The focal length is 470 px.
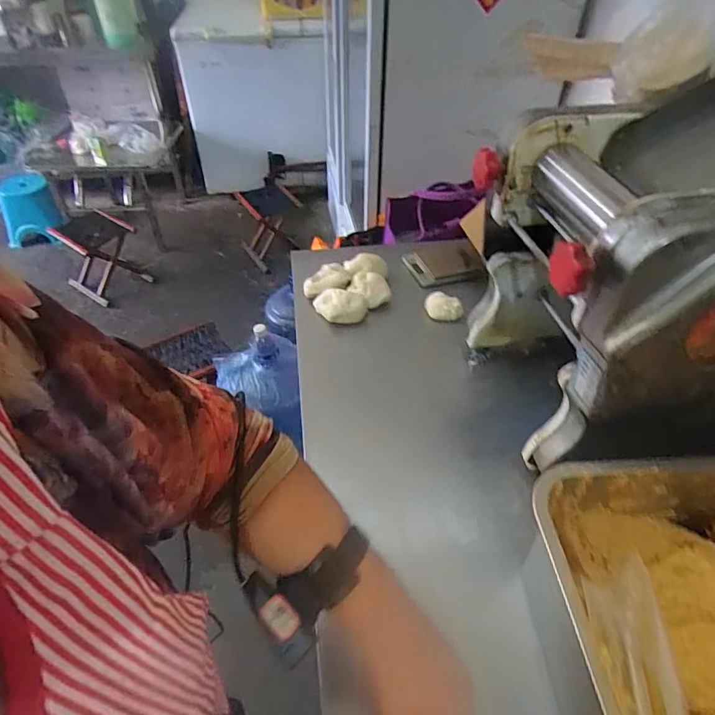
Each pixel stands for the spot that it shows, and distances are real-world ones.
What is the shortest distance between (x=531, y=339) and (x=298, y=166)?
2192mm

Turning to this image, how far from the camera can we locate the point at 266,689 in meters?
1.054

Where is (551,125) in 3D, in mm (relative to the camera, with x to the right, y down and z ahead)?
(211, -253, 512)

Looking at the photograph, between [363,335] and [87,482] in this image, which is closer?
[87,482]

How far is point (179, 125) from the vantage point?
245.2 cm

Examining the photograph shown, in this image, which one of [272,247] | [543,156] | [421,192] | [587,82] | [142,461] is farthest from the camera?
[272,247]

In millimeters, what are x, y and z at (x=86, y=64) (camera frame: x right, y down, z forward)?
(-1303, -1408, 2264)

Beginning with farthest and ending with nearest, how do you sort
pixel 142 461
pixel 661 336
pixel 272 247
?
pixel 272 247
pixel 661 336
pixel 142 461

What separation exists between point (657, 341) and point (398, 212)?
0.869 meters

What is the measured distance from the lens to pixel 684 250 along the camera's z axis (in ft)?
1.175

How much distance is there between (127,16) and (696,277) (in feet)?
8.577

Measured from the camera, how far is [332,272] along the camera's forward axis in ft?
2.837

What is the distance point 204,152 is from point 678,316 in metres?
2.667

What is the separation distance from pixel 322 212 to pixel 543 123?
212.1 cm

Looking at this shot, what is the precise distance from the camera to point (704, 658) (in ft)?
1.346

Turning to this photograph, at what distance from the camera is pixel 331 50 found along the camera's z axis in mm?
1891

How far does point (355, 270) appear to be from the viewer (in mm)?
887

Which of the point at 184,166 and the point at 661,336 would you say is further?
the point at 184,166

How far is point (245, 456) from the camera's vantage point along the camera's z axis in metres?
0.362

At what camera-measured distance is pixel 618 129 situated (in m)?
0.532

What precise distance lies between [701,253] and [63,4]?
8.994ft

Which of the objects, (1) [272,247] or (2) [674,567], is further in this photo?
(1) [272,247]

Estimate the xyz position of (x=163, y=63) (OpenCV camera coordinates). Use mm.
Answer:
(-927, -1401, 2244)
